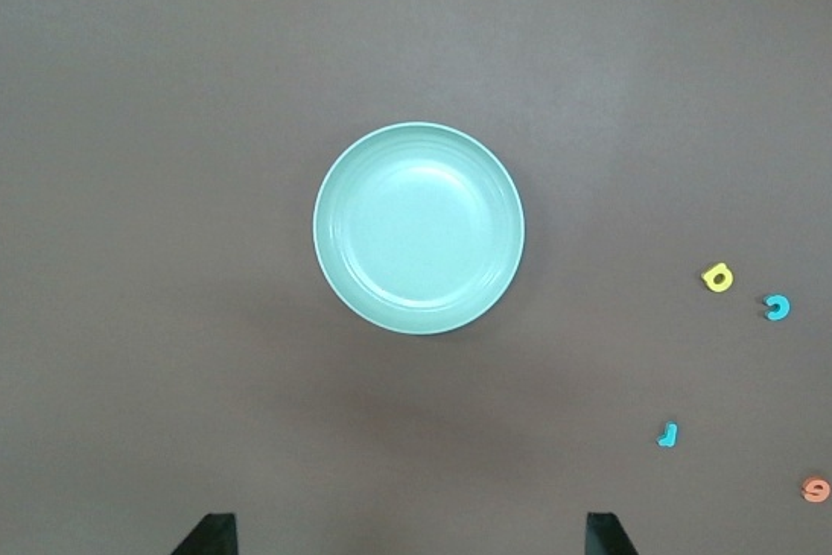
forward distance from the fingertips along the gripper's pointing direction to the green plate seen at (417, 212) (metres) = 0.414
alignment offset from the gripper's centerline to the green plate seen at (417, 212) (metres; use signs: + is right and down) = (-0.022, -0.114)
